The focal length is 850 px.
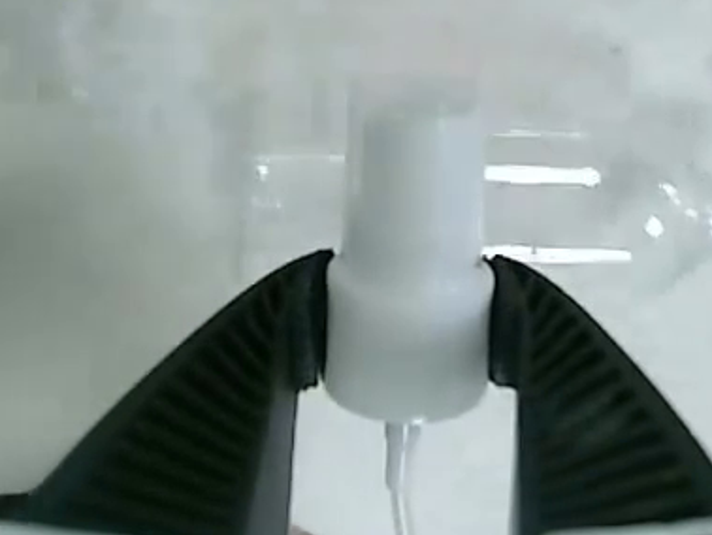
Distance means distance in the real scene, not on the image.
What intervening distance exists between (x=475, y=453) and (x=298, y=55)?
0.374 ft

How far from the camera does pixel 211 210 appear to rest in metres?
0.207

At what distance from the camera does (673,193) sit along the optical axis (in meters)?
0.203

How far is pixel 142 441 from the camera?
0.098 meters

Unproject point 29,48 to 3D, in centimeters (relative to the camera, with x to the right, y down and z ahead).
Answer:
(-7.3, -4.9, 19.5)

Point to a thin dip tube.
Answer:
[404,498]

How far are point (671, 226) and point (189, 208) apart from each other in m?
0.118

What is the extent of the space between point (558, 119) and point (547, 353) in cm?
9.9

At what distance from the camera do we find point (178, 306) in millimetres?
217

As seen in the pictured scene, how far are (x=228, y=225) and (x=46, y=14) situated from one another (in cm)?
6.2

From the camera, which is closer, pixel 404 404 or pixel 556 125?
pixel 404 404

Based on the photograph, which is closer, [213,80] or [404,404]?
[404,404]

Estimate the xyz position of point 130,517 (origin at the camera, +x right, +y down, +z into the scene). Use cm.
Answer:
(-2.2, 2.4, 8.8)

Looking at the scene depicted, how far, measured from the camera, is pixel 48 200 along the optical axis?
0.681ft

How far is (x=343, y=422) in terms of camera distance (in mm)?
228

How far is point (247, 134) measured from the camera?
201 mm

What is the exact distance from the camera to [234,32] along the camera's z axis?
192mm
